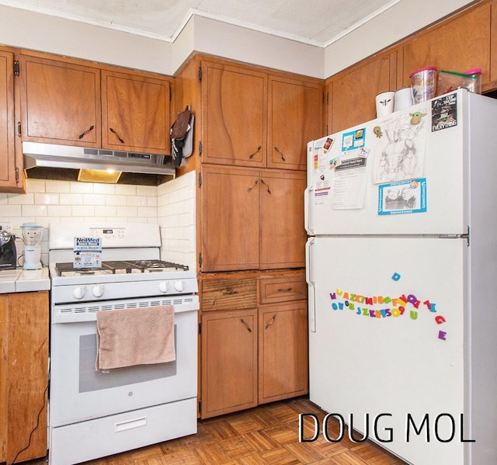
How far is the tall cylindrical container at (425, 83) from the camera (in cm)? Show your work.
Edge pixels: (423, 67), (423, 102)
Physical span: about 16.8 cm
Span in the image = 102 - 67 = 35 px
Focal length: about 390 px
Distance = focal length * physical span / span in the image = 390 * 16.8 / 35 = 187.2 cm
